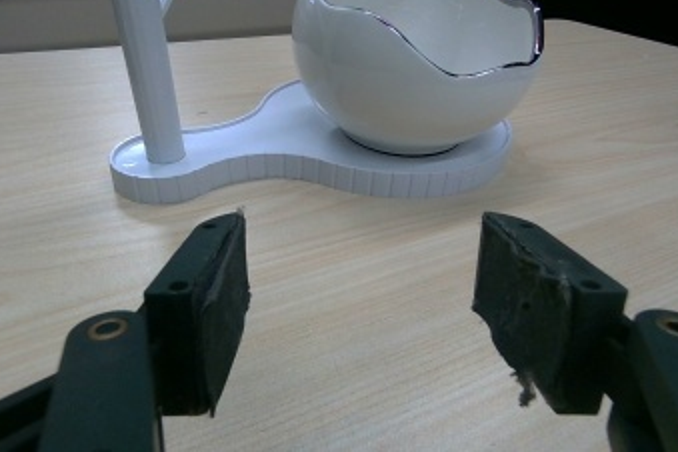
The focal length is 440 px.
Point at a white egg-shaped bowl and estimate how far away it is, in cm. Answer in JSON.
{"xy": [391, 53], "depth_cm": 19.0}
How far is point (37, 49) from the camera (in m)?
1.351
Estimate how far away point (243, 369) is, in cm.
14.3
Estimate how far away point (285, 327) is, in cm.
15.9
